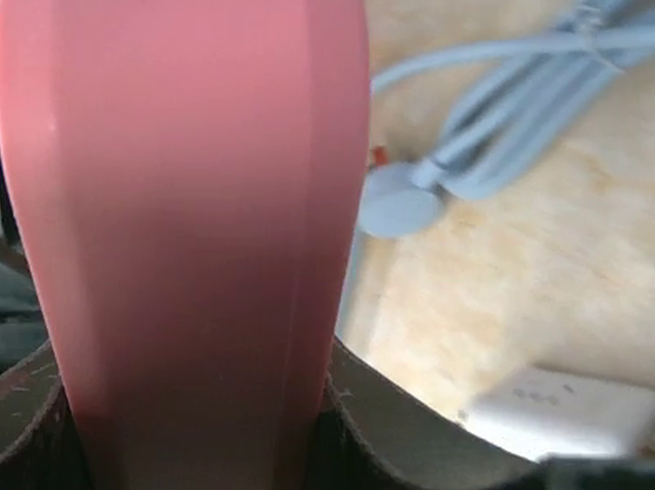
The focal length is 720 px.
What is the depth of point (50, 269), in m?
0.07
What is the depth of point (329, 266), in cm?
7.1
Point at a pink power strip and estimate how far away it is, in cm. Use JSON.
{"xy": [183, 166], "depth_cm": 6.1}
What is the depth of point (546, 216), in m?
0.30
